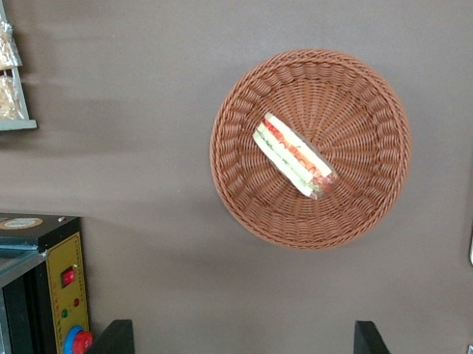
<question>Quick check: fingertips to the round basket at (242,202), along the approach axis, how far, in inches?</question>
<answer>about 16.9 inches</answer>
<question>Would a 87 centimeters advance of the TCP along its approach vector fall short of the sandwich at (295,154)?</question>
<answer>no</answer>
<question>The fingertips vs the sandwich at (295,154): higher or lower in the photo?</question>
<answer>lower</answer>
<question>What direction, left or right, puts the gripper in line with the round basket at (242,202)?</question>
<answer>left</answer>
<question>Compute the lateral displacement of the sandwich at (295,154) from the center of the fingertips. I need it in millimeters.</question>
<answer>43 millimeters right</answer>
